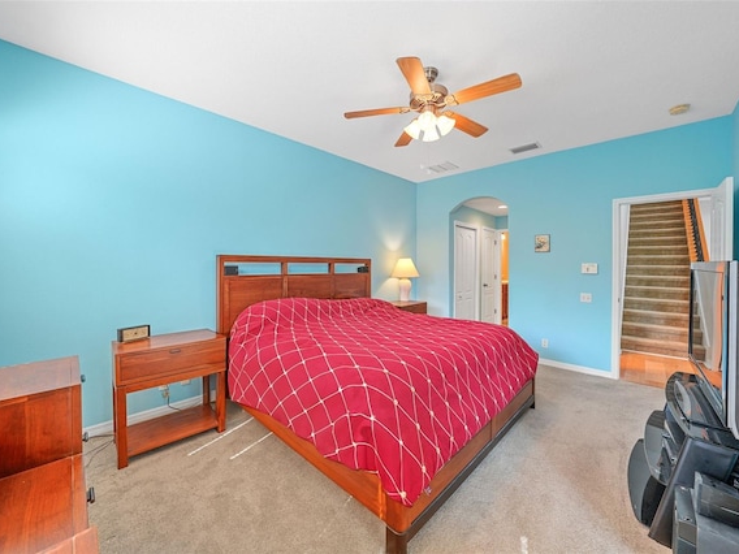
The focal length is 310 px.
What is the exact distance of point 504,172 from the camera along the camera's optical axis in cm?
439

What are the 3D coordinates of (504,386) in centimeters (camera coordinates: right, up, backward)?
(94, -77, -220)

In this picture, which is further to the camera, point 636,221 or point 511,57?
point 636,221

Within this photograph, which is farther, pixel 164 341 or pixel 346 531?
pixel 164 341

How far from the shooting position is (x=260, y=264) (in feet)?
10.8

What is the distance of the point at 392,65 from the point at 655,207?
6746mm

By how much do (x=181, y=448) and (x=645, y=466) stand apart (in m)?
2.77

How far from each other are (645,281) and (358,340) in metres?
5.72

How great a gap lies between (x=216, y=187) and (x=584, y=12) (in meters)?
3.00

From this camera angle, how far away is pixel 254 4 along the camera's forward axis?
1749 mm

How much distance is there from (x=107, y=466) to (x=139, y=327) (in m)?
0.91

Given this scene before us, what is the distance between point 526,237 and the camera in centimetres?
424

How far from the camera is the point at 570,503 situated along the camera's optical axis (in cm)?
171

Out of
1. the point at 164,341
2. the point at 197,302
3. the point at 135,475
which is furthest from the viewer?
the point at 197,302

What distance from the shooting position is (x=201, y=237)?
2859 mm

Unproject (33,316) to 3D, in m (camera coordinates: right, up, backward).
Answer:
(-2.29, -0.27, -2.10)

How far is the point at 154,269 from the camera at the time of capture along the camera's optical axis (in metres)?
2.61

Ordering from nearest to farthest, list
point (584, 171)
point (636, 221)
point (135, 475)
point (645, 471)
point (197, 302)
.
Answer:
point (645, 471), point (135, 475), point (197, 302), point (584, 171), point (636, 221)

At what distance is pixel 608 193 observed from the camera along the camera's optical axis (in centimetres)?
360

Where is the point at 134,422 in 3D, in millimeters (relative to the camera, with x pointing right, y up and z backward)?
(-1871, -1151, -2468)

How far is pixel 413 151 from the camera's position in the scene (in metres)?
3.93

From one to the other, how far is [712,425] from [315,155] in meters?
3.82

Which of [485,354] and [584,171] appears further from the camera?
[584,171]
